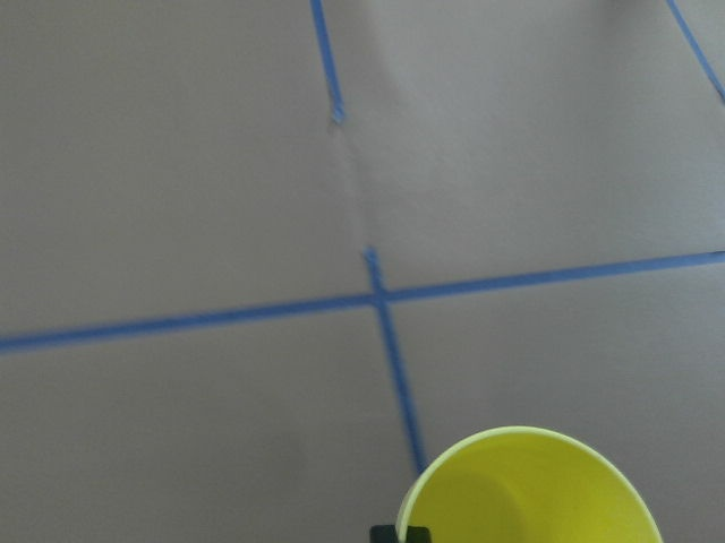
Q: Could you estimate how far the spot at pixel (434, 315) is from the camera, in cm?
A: 41.0cm
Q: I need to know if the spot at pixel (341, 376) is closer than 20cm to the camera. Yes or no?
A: No
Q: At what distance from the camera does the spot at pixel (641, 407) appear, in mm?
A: 390mm
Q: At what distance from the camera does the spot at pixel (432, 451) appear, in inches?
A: 14.4in
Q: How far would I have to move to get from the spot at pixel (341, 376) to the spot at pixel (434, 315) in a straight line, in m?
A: 0.087m
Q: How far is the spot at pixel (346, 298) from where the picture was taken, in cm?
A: 41.1cm
